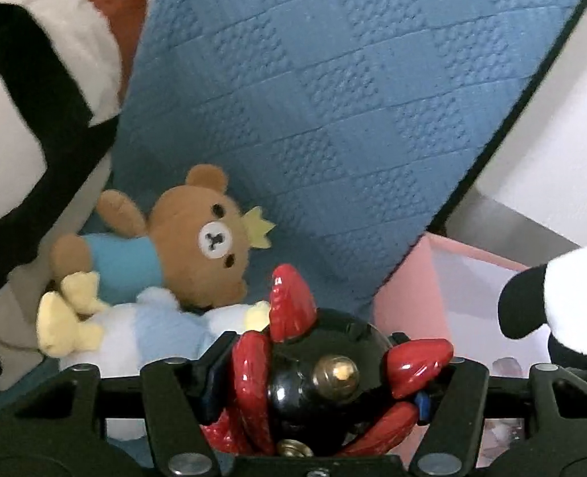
Farther one, point (479, 303) or point (141, 190)? Answer: point (479, 303)
quick q: point (492, 57) under 600 millimetres from the cam? Yes or no? Answer: yes
Where along the depth axis is point (337, 130), counting from the camera in millimeters? No need to be exact. Spell it out. Answer: four hundred twelve millimetres
Say the depth of point (268, 6). In millimeters, please. No need to be exact. Spell it out. Answer: three hundred fifty-two millimetres
